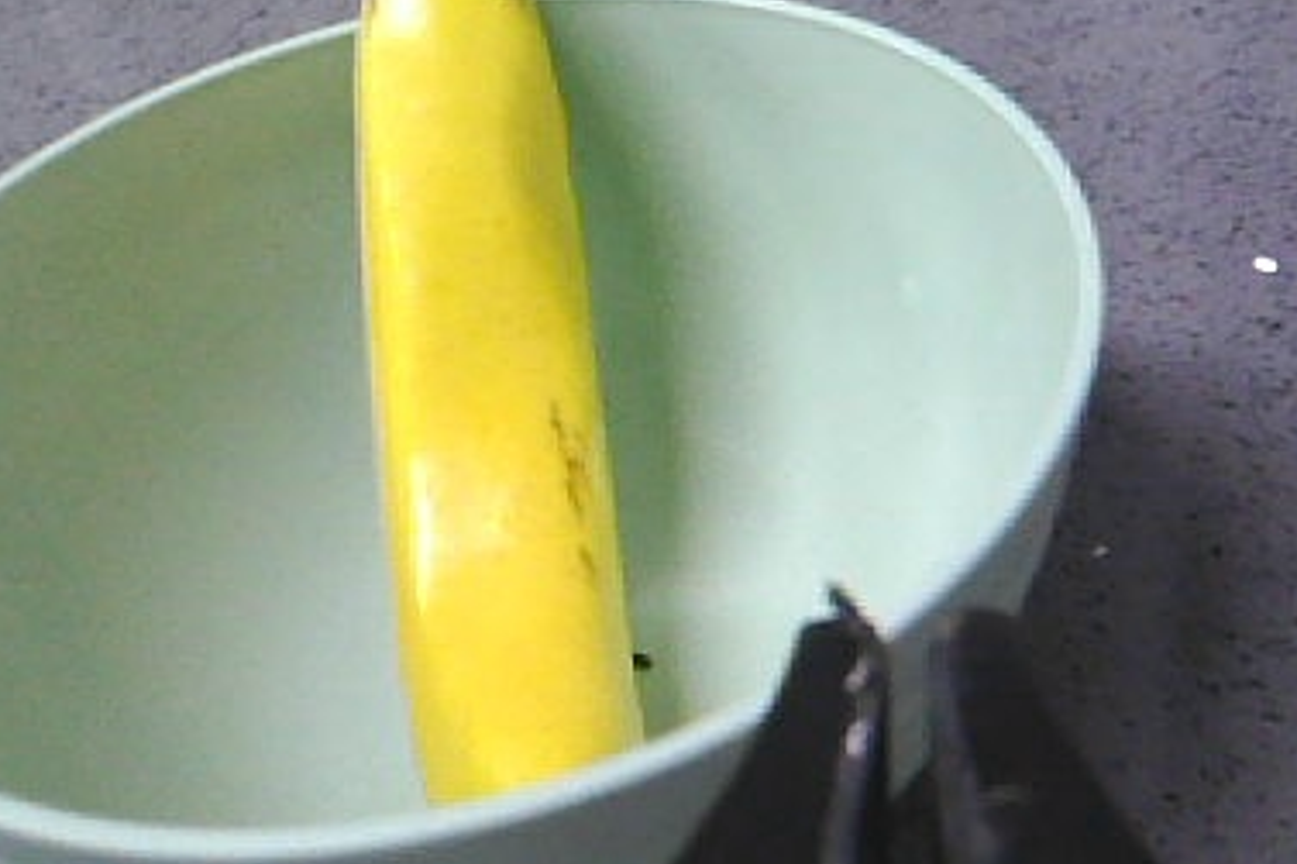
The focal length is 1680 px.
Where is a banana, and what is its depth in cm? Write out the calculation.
Position in the image: (504, 538)
Endpoints: (372, 354), (591, 328)
Size in the image = sqrt((591 - 372)^2 + (354 - 328)^2) = 221 px
Actual size ≈ 3.7 cm
Distance from the camera = focal length * actual size / size in the image = 1680 * 3.7 / 221 = 28.1 cm
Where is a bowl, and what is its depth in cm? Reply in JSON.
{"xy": [84, 604], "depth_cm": 27.9}
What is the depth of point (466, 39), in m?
0.304
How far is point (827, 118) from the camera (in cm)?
32.3
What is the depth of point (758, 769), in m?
0.091
